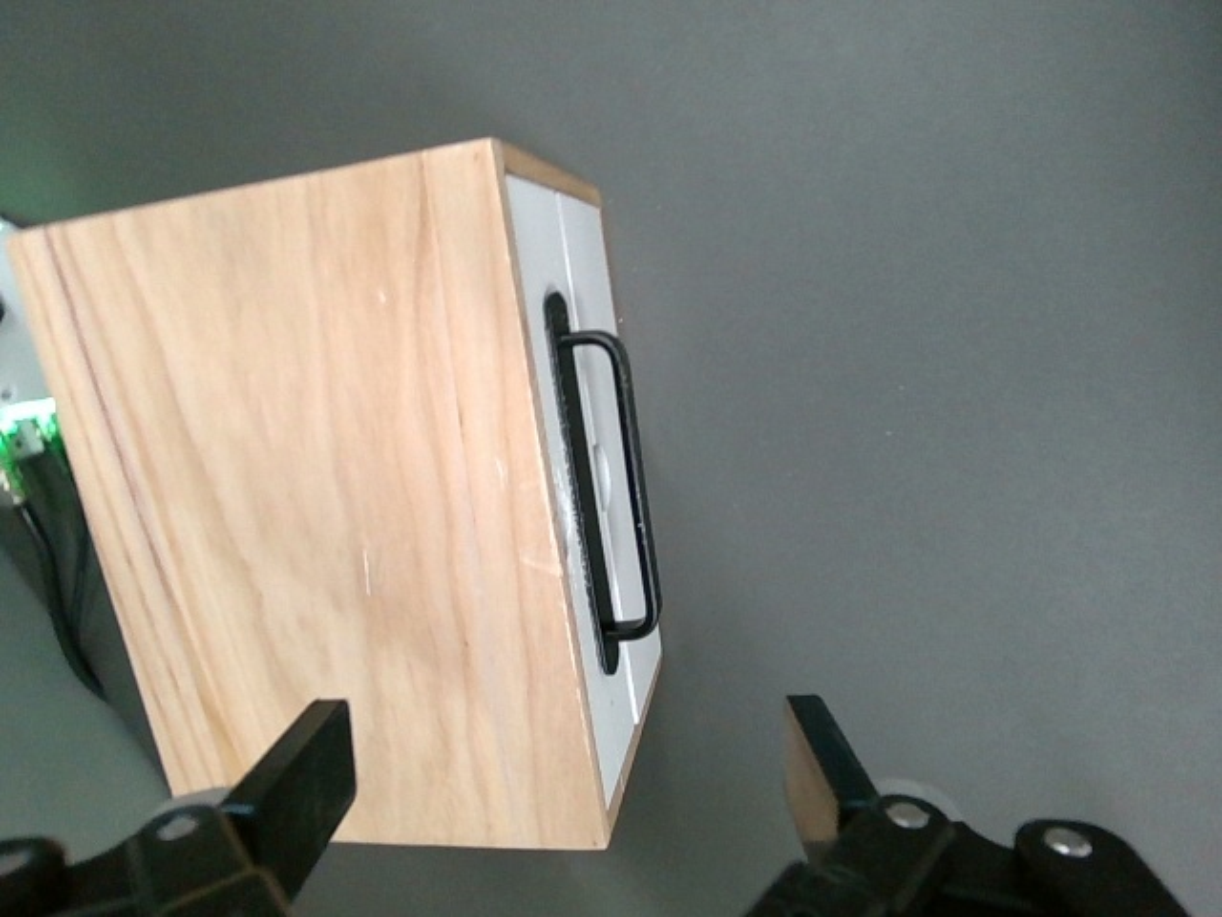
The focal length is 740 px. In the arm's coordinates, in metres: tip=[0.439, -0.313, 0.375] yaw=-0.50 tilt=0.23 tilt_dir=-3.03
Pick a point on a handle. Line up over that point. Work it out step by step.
Handle: at (613, 631)
Going straight down, the gripper lands at: (702, 435)
Offset right in the picture ≈ -0.034 m
Offset up in the picture ≈ -0.077 m
Picture right, in the arm's axes = (cos(yaw), sin(yaw)) = (cos(-0.50), sin(-0.50)) = (0.878, -0.479)
Picture up, in the arm's axes = (-sin(yaw), cos(yaw)) = (0.479, 0.878)
Move = offset right × picture right + offset up × picture up = -0.034 × (0.878, -0.479) + (-0.077) × (0.479, 0.878) = (-0.067, -0.051) m
Goal = tip + move = (0.439, -0.313) + (-0.067, -0.051) = (0.372, -0.364) m
Distance to move = √((-0.067)² + (-0.051)²) = 0.084 m
Lined up already (within 0.02 m)? 0.084 ≥ 0.02, so no
